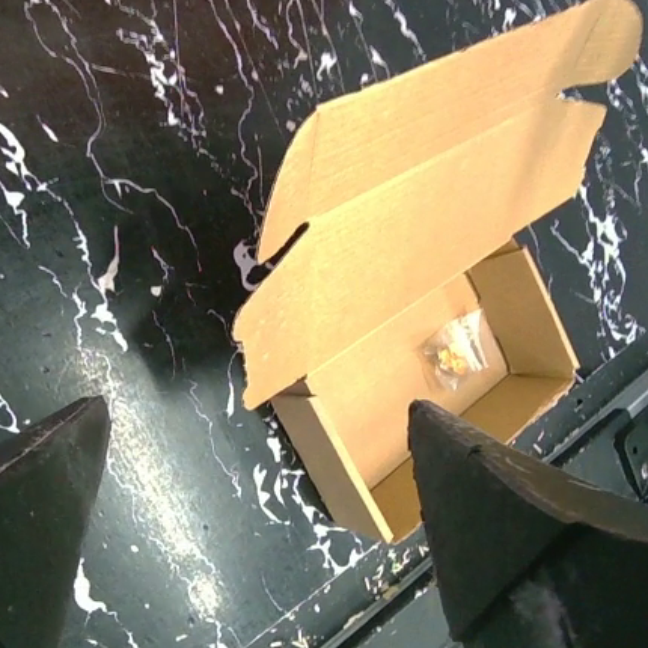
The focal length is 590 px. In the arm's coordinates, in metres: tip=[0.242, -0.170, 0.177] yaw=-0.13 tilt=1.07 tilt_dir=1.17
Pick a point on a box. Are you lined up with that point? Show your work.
Box: at (412, 177)
Going straight down, the gripper lands at: (110, 411)
Error right in the picture: about 0.102 m
Error up in the picture: about 0.102 m
Picture right, in the arm's axes = (cos(yaw), sin(yaw)) = (cos(-0.13), sin(-0.13)) = (0.992, -0.130)
Picture up, in the arm's axes = (-sin(yaw), cos(yaw)) = (0.130, 0.992)
Move = error right * picture right + error up * picture up = 0.102 * (0.992, -0.130) + 0.102 * (0.130, 0.992) = (0.114, 0.088) m
Goal = tip + move = (0.242, -0.170) + (0.114, 0.088) = (0.356, -0.082) m
Distance to move = sqrt(0.114^2 + 0.088^2) = 0.144 m
Lined up (within 0.02 m)? 0.144 >= 0.02, so no
